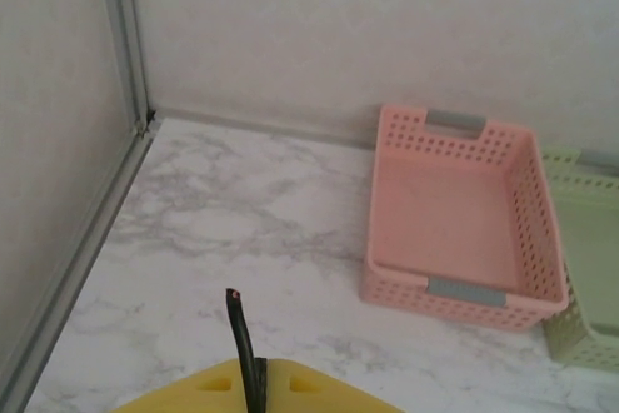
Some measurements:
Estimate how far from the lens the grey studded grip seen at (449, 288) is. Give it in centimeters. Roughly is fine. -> 50
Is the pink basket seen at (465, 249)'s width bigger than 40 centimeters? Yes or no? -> no
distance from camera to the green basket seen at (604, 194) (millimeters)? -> 679
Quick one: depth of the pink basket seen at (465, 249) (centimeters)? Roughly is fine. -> 63
